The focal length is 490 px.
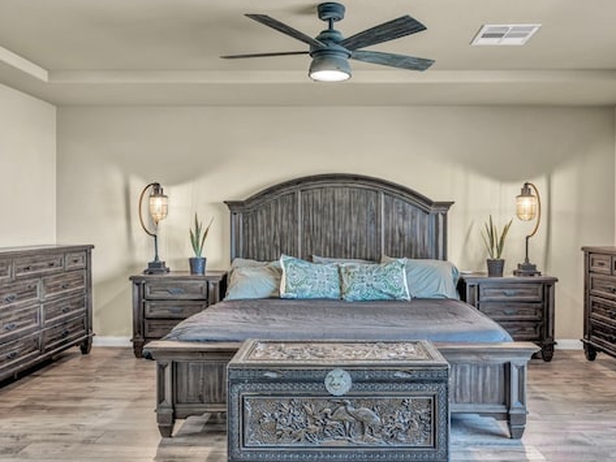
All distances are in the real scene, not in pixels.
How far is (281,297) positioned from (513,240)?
8.70 ft

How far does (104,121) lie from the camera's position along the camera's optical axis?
5.38m

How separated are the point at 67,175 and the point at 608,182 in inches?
230

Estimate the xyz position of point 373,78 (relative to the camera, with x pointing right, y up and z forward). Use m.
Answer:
(0.58, 1.34, 4.26)

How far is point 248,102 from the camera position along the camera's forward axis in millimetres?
5045

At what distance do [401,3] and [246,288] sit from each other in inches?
99.9

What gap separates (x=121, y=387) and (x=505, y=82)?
4171 mm

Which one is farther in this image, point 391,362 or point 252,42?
point 252,42

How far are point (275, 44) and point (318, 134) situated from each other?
5.27 feet

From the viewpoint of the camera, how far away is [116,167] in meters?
5.38

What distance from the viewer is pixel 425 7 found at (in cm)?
302

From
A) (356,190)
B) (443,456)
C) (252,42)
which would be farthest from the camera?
(356,190)

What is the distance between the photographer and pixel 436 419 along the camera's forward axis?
2.34 m

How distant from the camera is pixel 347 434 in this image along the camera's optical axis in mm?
2378

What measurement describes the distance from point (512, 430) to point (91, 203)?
4.63 metres

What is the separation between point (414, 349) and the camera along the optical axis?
8.64 ft

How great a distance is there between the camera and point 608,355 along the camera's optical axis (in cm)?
456

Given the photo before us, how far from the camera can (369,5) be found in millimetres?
3005

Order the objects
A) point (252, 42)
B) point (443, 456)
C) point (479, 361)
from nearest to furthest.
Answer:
1. point (443, 456)
2. point (479, 361)
3. point (252, 42)

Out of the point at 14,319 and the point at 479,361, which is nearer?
the point at 479,361

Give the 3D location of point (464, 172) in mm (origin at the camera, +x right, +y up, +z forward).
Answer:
(1678, 629, 5126)

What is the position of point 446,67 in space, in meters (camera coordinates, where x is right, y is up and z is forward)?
(1.19, 1.42, 4.14)

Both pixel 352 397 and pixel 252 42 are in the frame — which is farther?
pixel 252 42
